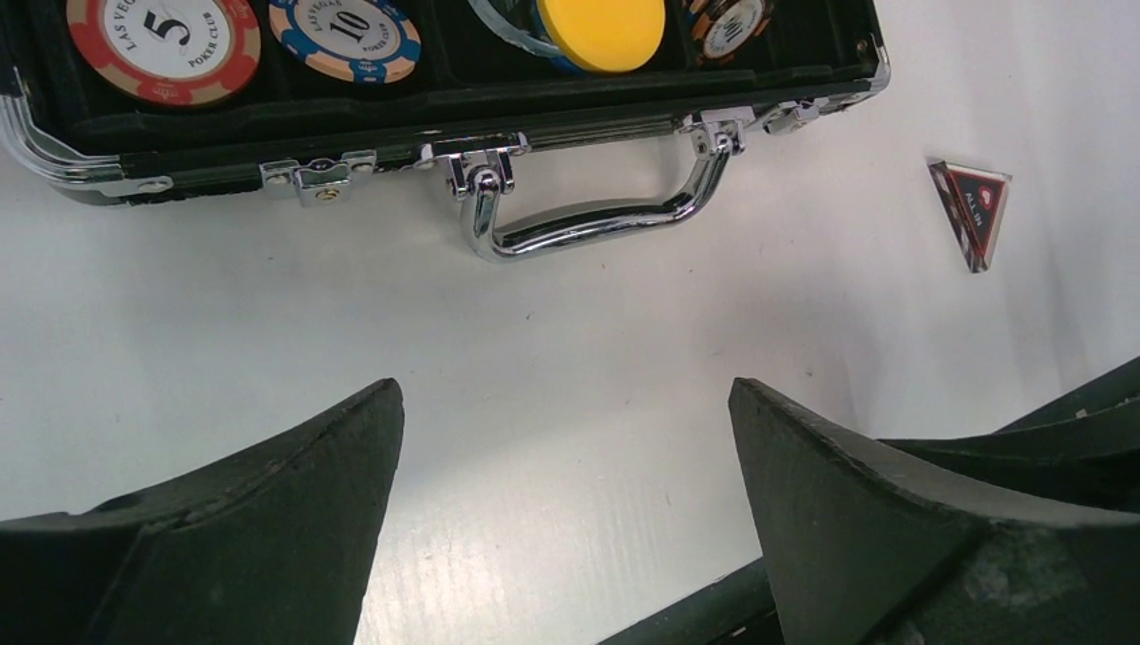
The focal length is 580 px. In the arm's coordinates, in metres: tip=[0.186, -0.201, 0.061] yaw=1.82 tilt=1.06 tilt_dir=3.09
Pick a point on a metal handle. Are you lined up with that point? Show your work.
Metal handle: pixel (551, 231)
Going straight down, the gripper lands at: (491, 392)
Offset right in the image ≈ 0.017 m
Offset up in the image ≈ 0.055 m
Image right, in the arm's axes = (cos(yaw), sin(yaw)) = (cos(1.82), sin(1.82)) = (-0.247, 0.969)
Image up, in the arm's axes = (-sin(yaw), cos(yaw)) = (-0.969, -0.247)
Move = offset right × image right + offset up × image up = 0.017 × (-0.247, 0.969) + 0.055 × (-0.969, -0.247) = (-0.057, 0.003) m
Goal = tip + move = (0.186, -0.201) + (-0.057, 0.003) = (0.129, -0.198) m
Distance to move = √((-0.057)² + 0.003²) = 0.057 m
Lined up (within 0.02 m)? 0.057 ≥ 0.02, so no
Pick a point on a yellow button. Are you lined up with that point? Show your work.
Yellow button: pixel (606, 32)
Going straight down, the gripper lands at: (491, 392)
Offset right in the image ≈ 0.029 m
Offset up in the image ≈ 0.123 m
Image right, in the arm's axes = (cos(yaw), sin(yaw)) = (cos(1.82), sin(1.82)) = (-0.247, 0.969)
Image up, in the arm's axes = (-sin(yaw), cos(yaw)) = (-0.969, -0.247)
Move = offset right × image right + offset up × image up = 0.029 × (-0.247, 0.969) + 0.123 × (-0.969, -0.247) = (-0.126, -0.002) m
Goal = tip + move = (0.186, -0.201) + (-0.126, -0.002) = (0.060, -0.203) m
Distance to move = √((-0.126)² + (-0.002)²) = 0.126 m
Lined up (within 0.02 m)? 0.126 ≥ 0.02, so no
